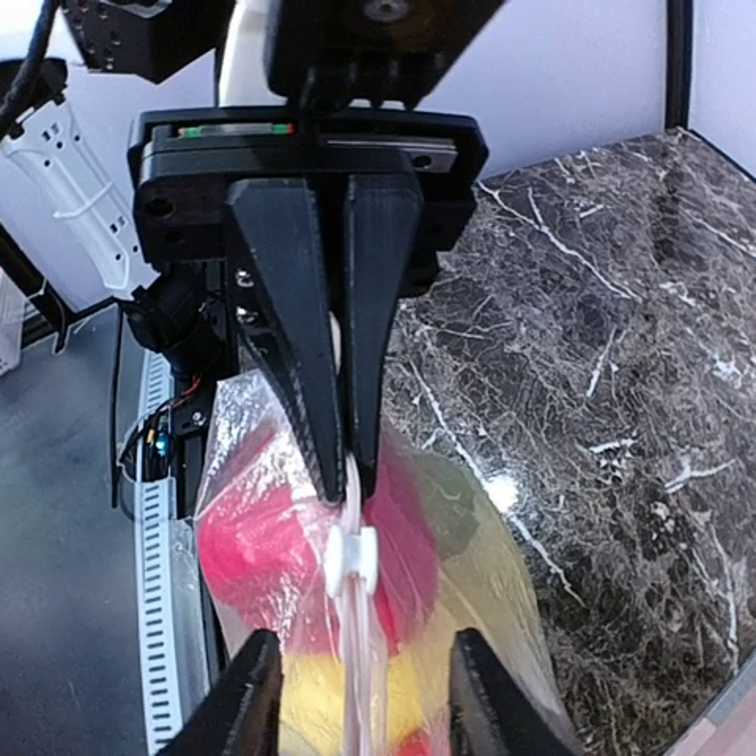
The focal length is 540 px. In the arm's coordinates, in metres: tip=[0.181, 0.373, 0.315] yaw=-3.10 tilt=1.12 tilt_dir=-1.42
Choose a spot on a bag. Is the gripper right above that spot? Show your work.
Bag: pixel (259, 463)
Where the gripper would land: (471, 712)
Error right in the image ≈ -0.038 m
Error up in the image ≈ 0.060 m
Image right, in the arm's axes = (cos(yaw), sin(yaw)) = (cos(-3.10), sin(-3.10)) = (-0.999, -0.042)
Image up, in the arm's axes = (-sin(yaw), cos(yaw)) = (0.042, -0.999)
Move = error right × image right + error up × image up = -0.038 × (-0.999, -0.042) + 0.060 × (0.042, -0.999) = (0.040, -0.058) m
Target = tip + move = (0.181, 0.373) + (0.040, -0.058) = (0.221, 0.315) m
Length of the move = √(0.040² + (-0.058)²) = 0.070 m
Lined up (within 0.02 m)? 0.070 ≥ 0.02, so no
